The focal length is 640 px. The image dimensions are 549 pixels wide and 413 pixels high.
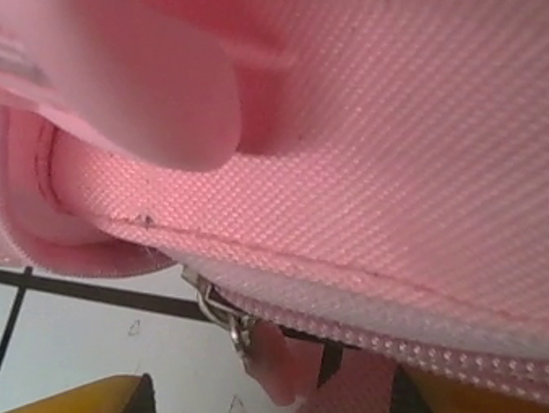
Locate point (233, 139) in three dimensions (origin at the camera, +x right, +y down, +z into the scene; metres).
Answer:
(-0.004, -0.007, 0.063)

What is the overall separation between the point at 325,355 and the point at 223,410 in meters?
0.026

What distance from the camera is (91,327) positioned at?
157mm

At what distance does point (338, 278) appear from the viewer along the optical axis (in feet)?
0.209

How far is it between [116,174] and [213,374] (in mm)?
66

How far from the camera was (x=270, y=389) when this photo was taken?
120mm

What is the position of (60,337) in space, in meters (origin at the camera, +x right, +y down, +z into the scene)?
(-0.054, 0.033, 0.162)

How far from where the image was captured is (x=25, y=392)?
0.532ft

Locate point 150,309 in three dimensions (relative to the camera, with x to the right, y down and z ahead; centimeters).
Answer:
(-2.8, 2.3, 14.8)

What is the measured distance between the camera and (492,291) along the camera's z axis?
0.189 ft

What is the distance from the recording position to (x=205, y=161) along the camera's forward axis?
0.201 feet

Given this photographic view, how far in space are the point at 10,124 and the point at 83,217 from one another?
1.5cm

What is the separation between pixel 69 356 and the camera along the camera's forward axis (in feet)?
0.516

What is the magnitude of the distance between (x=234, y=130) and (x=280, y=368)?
0.221 feet

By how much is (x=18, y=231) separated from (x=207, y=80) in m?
0.038

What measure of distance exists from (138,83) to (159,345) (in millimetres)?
98

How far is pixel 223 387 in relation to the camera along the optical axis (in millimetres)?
129

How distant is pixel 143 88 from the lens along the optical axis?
0.179 ft
